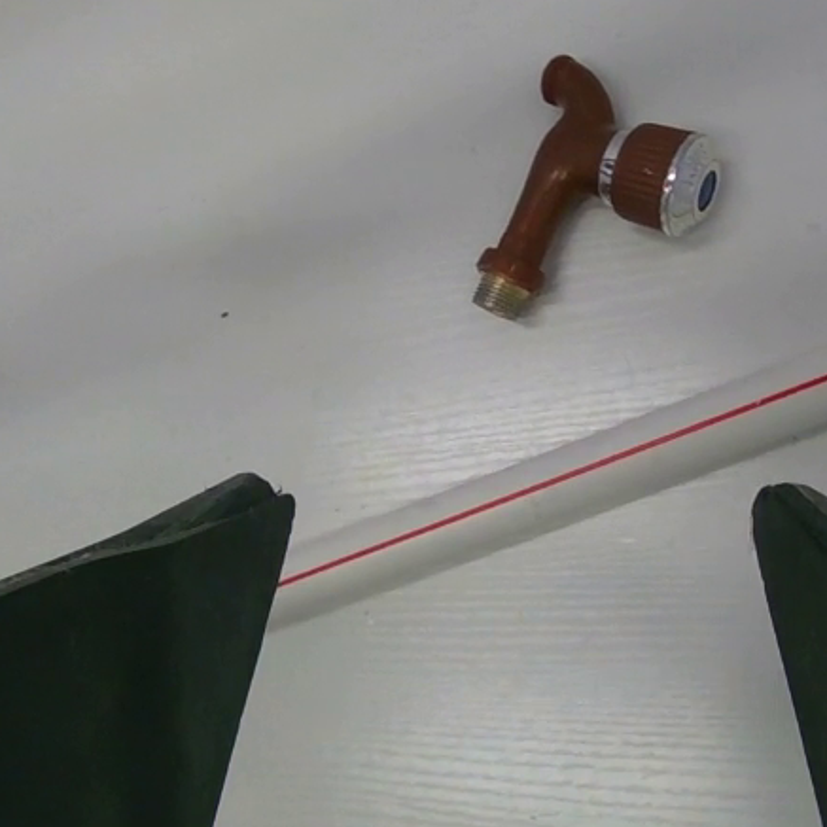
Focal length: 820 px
- required lateral move for the brown tap: right
- the brown tap approach depth from the gripper tips (metres): 0.168
